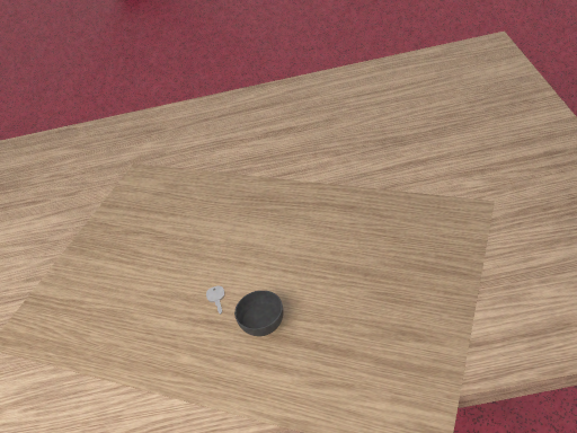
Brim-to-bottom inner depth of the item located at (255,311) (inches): 0.8 inches
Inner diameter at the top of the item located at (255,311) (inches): 2.3 inches
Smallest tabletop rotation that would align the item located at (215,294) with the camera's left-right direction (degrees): 75°
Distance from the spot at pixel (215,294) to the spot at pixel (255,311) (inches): 2.7 inches
